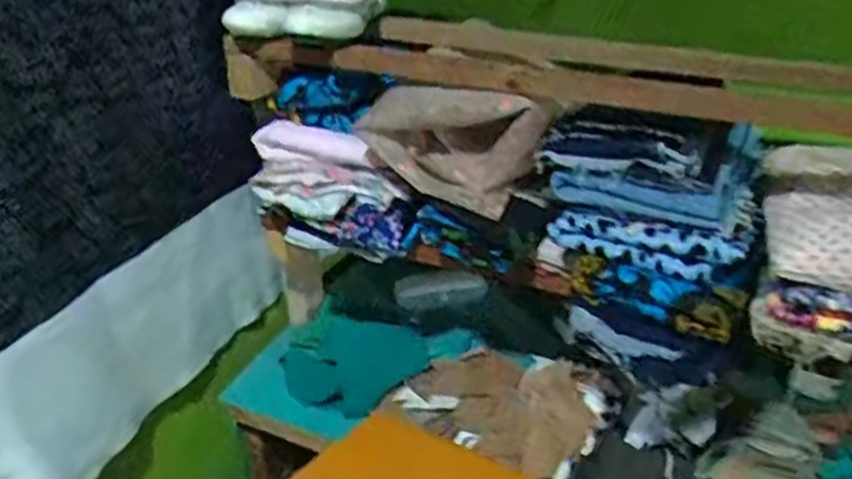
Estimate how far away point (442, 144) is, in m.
0.805
